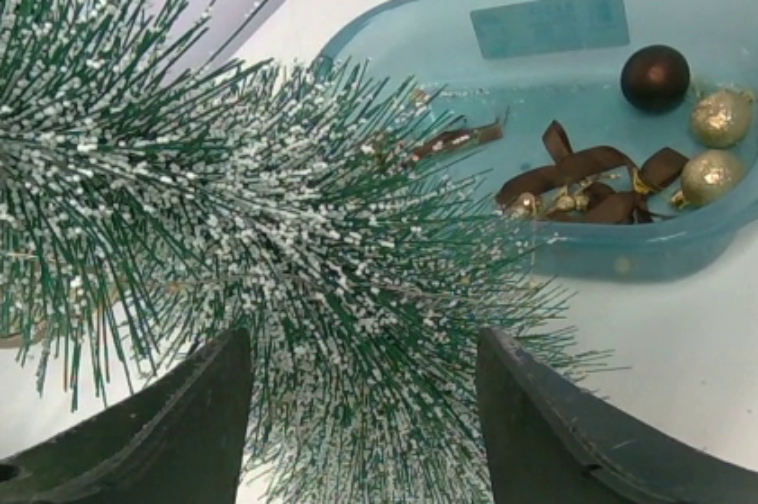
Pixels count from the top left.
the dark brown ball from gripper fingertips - 433 mm
